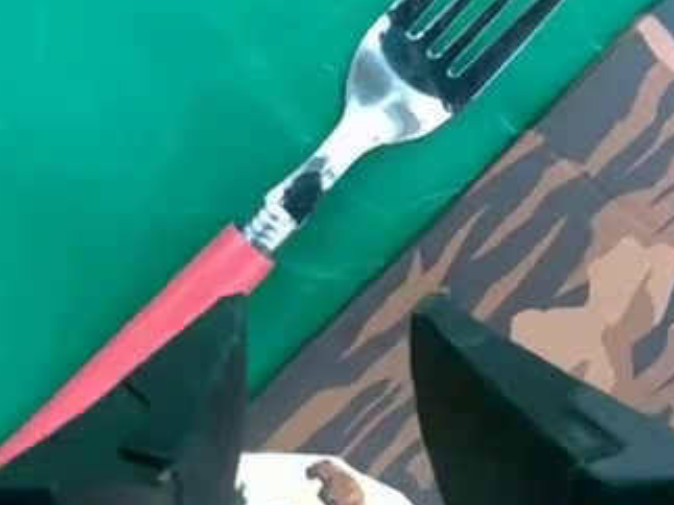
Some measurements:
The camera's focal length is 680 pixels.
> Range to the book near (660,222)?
0.146m
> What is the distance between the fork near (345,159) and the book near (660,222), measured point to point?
0.067m
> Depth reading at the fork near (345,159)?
0.147m
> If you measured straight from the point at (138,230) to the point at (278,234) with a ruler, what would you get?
0.033m
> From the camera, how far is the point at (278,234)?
0.145m
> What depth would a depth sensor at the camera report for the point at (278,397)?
0.150m
